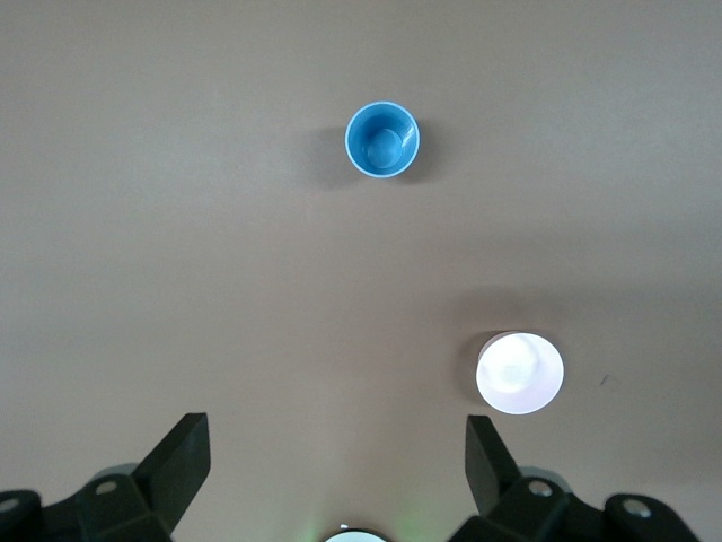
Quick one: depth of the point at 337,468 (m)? 0.678 meters
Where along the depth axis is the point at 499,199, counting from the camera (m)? 0.594 meters
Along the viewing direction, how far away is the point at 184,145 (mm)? 599 millimeters
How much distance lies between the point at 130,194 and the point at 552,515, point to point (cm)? 66.1 centimeters
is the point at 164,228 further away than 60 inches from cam no
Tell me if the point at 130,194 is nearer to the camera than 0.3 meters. no
